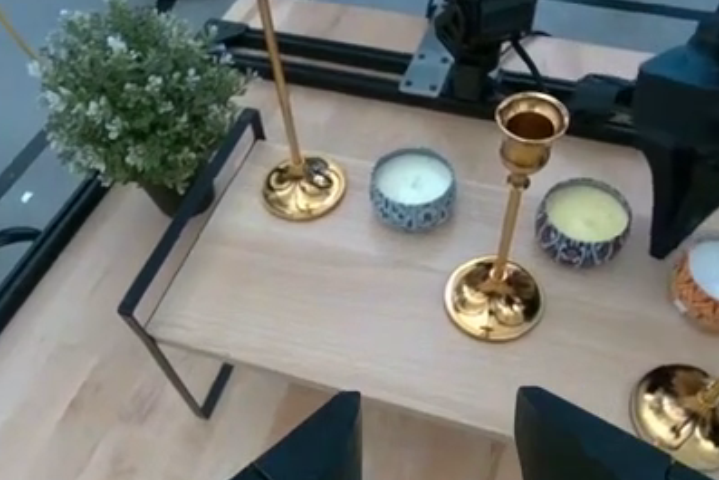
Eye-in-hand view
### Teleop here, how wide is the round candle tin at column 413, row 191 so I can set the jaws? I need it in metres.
0.060

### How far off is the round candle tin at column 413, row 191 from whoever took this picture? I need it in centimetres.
41.9

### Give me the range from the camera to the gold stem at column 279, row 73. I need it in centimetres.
37.5

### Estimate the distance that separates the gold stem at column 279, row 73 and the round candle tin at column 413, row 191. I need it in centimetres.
11.9

